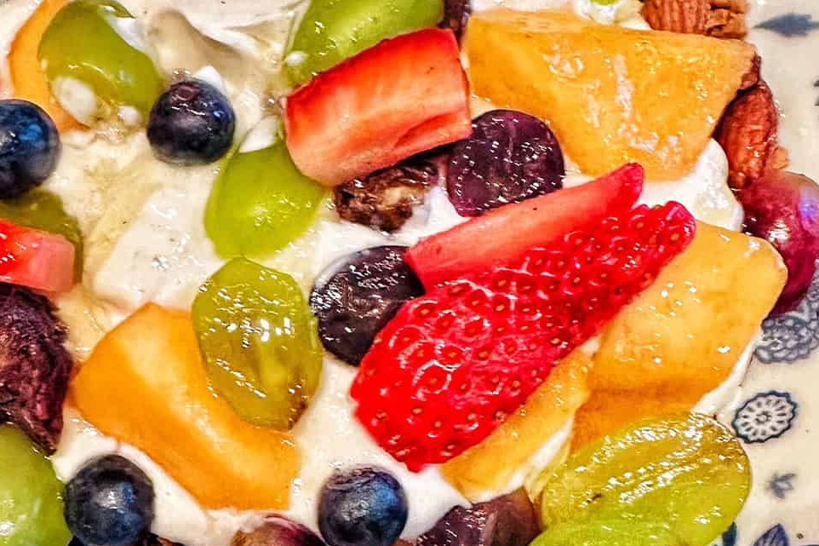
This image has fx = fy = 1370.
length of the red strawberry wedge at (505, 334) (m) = 0.055
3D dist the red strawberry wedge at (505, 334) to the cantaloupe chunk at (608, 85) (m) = 0.042
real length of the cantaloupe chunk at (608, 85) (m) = 0.039
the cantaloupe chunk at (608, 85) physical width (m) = 0.023
